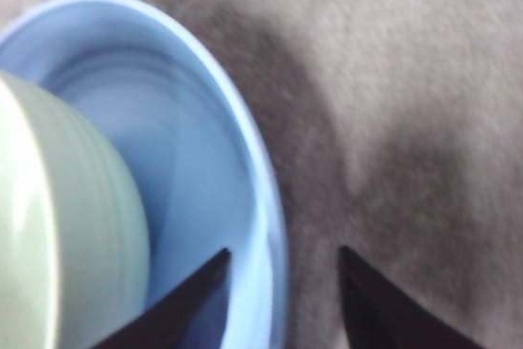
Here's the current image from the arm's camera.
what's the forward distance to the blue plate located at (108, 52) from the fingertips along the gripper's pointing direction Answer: In the pointing direction, the distance still to close between the jaws and the blue plate located at (108, 52) is 8.0 centimeters.
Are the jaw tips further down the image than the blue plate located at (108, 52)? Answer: Yes.
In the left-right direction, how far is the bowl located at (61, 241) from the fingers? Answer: The side-to-side move that centers the gripper on the bowl located at (61, 241) is 5.4 centimeters left.
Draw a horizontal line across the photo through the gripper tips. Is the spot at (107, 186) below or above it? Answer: The spot at (107, 186) appears above the gripper tips in the photo.
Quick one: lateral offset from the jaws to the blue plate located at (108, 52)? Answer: The off-center distance of the blue plate located at (108, 52) from the gripper centerline is 7.4 centimeters left.
